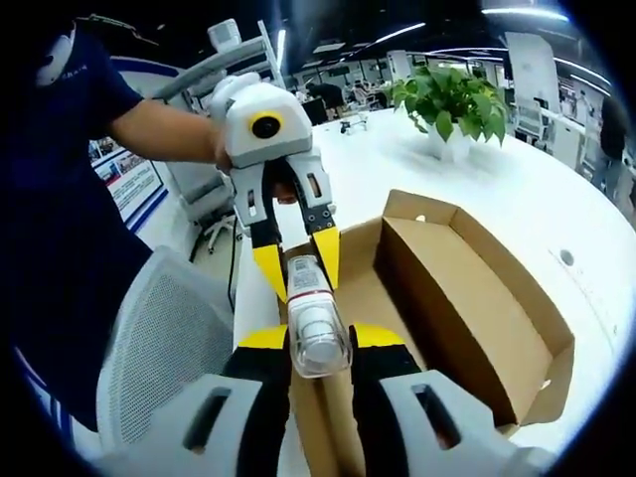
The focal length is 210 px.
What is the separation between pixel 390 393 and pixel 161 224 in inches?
83.30

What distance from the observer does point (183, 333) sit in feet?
0.802

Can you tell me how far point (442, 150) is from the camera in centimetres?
51.0

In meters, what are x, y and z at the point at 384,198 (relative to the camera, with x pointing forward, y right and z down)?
(0.466, 0.151, -0.085)

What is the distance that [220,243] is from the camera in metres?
2.020

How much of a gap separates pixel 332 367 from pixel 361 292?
0.704 ft

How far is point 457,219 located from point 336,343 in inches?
12.50

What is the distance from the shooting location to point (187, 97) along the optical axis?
2344 mm

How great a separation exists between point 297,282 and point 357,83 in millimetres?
6508

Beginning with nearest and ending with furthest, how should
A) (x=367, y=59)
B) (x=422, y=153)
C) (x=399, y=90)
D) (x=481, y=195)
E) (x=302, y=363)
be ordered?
(x=302, y=363), (x=481, y=195), (x=399, y=90), (x=422, y=153), (x=367, y=59)

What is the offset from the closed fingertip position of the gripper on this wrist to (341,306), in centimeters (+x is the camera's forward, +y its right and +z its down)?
(15.6, 2.0, 4.6)

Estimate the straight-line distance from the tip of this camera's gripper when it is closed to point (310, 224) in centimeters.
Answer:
7.7

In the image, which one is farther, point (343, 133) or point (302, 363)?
point (343, 133)

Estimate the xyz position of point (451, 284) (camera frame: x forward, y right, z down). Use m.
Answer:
(0.174, 0.132, 0.050)

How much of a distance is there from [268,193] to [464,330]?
8.64 inches

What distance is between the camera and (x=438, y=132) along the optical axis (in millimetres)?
406

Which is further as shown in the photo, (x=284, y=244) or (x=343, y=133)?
(x=343, y=133)

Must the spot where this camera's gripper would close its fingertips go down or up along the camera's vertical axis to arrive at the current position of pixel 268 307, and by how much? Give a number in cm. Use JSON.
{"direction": "down", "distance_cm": 6.3}

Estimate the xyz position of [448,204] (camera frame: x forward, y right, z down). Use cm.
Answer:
(28.6, 20.7, -4.9)

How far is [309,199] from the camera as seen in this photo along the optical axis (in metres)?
0.174

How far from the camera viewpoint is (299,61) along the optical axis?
13.490 feet

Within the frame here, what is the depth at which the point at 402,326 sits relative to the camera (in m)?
0.231

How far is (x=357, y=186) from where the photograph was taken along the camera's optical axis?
0.543m

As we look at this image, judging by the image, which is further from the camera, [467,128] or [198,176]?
[198,176]

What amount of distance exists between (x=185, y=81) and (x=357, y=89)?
4.870 meters

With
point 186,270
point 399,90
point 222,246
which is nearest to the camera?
point 186,270

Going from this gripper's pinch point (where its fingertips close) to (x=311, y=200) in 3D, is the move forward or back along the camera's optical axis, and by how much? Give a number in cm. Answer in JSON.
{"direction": "forward", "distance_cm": 4.7}
